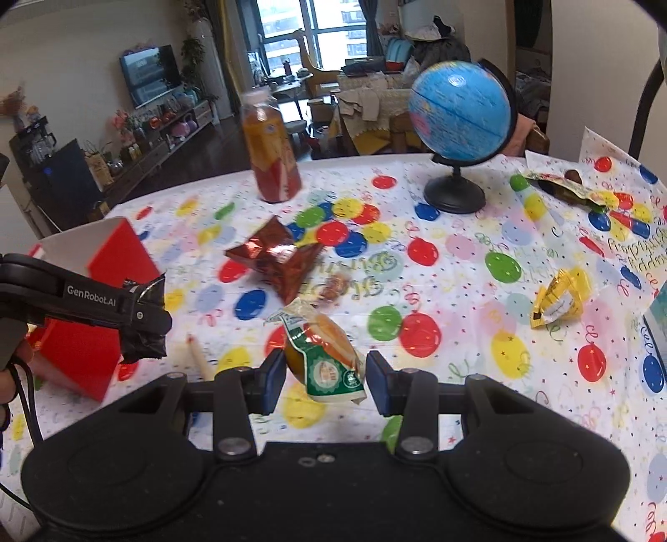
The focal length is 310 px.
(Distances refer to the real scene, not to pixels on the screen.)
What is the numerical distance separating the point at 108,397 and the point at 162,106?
3992 mm

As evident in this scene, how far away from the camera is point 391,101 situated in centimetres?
160.2

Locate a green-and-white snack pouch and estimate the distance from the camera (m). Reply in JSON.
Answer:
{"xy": [323, 355], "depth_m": 0.129}

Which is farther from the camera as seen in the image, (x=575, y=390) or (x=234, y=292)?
(x=234, y=292)

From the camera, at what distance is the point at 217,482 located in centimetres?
4.5

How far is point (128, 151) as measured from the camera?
2394 mm

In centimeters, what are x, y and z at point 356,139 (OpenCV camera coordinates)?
(18.2, -92.0, 184.0)

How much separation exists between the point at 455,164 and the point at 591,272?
0.236m

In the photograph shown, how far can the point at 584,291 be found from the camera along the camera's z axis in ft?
0.855

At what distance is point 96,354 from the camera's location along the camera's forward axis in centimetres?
27.0

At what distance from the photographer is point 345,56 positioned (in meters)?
3.753

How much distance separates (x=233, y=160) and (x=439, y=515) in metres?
3.062

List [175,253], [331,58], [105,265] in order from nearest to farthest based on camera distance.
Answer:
[105,265]
[175,253]
[331,58]

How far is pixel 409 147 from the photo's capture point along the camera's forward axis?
2.651 feet

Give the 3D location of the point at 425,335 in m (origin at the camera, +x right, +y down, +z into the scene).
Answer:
(0.090, 0.048, 0.276)

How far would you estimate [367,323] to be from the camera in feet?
0.974

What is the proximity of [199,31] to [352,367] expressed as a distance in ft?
16.230

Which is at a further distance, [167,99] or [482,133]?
[167,99]
